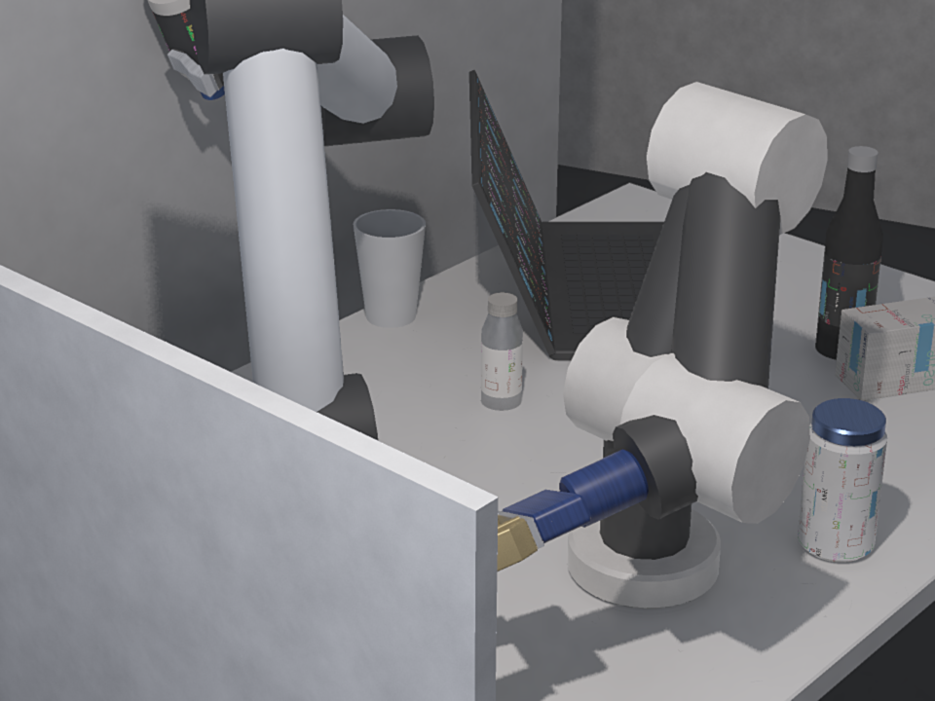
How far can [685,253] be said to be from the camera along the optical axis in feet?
5.207

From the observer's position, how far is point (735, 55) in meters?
4.270

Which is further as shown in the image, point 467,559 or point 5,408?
point 5,408

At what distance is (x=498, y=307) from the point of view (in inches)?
76.83

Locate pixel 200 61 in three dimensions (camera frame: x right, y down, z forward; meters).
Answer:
(-0.218, -0.235, 1.579)

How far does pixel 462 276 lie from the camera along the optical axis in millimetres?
2283

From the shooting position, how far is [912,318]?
2.012 meters

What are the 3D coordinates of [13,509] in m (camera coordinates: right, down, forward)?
(-0.352, 0.123, 1.502)

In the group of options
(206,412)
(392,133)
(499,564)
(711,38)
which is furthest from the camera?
(711,38)

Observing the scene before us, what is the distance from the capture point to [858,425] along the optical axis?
1698 millimetres

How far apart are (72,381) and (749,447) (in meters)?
0.507

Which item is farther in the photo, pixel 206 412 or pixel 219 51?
pixel 219 51

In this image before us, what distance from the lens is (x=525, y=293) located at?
2.057 meters

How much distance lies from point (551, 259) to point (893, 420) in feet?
1.622

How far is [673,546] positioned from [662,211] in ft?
2.753

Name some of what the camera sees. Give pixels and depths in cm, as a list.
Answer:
- bottle (850, 251): 203.9 cm

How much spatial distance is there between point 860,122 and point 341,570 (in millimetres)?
3183

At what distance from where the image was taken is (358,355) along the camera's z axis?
2106mm
